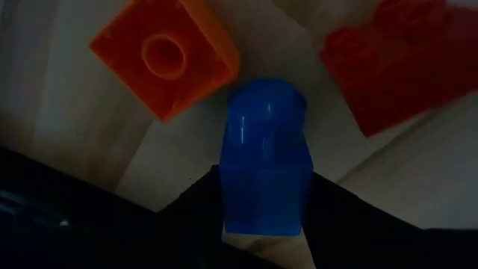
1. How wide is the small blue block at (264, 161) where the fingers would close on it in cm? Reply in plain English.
About 3.0 cm across.
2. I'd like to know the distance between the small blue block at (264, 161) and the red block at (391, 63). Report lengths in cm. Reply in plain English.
That's roughly 4.6 cm.
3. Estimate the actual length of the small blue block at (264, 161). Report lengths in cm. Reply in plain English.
6.0 cm.
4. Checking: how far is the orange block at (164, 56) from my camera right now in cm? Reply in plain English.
I'd say 7.0 cm.
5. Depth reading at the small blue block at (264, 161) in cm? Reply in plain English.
Depth: 8.1 cm.
